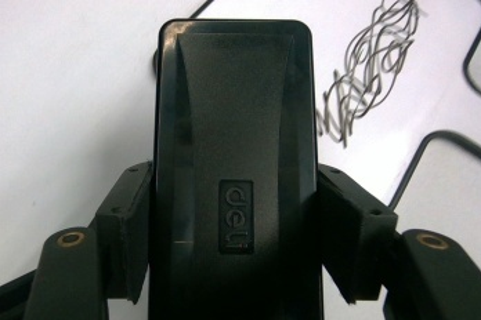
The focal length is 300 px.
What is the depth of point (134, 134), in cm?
16.8
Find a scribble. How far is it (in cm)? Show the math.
Location: (376, 51)
Edges: (346, 57), (394, 81)
Size in the image = √((394 − 346)² + (81 − 57)²) = 54 px
Actual size ≈ 3.4 cm
Depth = focal length × actual size ÷ size in the image = 300 × 3.4 ÷ 54 = 18.9 cm
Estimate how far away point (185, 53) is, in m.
0.087
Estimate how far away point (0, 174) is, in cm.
15.6
